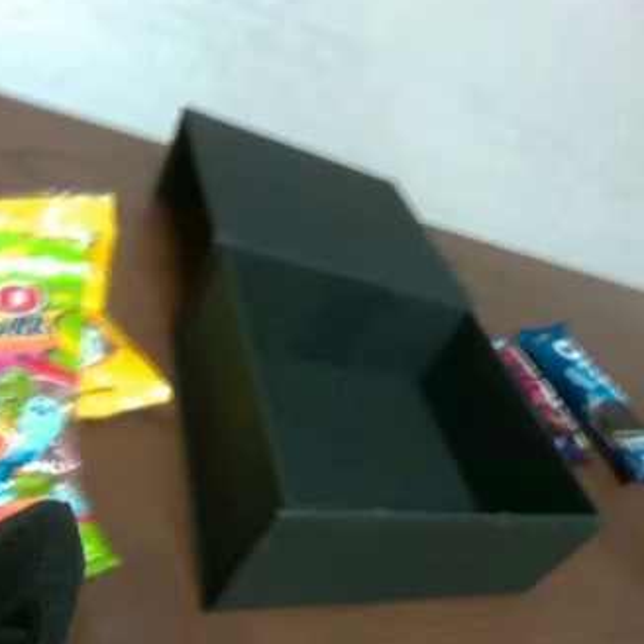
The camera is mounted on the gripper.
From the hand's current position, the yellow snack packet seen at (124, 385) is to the left.
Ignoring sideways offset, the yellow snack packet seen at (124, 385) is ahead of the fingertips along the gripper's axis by 206 millimeters.
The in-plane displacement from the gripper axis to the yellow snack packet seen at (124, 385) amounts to 124 millimeters left and 106 millimeters down.
